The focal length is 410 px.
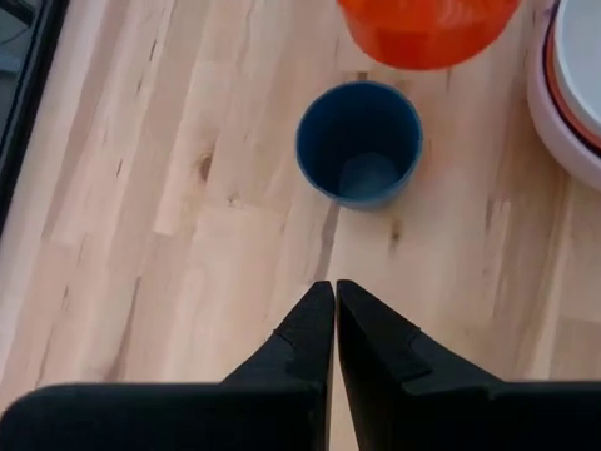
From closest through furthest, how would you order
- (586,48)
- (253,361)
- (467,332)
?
(253,361), (586,48), (467,332)

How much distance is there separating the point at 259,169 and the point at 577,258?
0.882ft

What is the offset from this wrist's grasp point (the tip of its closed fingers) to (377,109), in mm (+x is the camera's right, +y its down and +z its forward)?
(43, -100, 170)

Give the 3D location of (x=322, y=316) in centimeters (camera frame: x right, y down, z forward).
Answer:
(0.4, 1.8, 8.0)

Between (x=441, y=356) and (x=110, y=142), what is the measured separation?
1.419 feet

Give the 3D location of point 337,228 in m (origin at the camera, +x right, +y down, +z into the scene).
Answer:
(0.032, 0.003, 0.351)

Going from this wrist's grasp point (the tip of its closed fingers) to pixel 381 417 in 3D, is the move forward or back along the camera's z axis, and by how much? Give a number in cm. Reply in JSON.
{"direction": "back", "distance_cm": 4.1}

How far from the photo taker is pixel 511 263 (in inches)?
12.40

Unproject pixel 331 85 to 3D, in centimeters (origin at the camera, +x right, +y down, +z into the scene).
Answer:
(2.8, -12.8, 37.3)

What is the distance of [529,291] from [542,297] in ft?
0.03

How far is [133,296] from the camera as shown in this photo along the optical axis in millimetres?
388

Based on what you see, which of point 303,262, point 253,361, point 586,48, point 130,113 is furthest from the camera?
point 130,113

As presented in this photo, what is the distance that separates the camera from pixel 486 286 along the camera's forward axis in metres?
0.32

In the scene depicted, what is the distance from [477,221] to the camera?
32.6cm

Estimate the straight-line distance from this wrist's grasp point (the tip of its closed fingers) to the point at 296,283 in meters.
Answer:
0.24

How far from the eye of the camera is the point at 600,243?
30.2 cm

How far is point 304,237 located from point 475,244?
14.0cm

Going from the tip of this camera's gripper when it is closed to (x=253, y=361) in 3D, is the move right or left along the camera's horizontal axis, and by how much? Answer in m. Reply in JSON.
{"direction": "left", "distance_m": 0.017}

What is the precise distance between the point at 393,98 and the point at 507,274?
16.7 centimetres

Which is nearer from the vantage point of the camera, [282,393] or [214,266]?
[282,393]

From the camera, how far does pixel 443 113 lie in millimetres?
345

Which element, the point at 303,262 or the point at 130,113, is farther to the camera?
the point at 130,113

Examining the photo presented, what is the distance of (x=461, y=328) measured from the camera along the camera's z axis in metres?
0.32

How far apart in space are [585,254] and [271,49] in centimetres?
32.3

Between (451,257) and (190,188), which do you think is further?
(190,188)

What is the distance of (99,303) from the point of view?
39.6 centimetres

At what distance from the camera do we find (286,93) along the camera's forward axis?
38.2cm
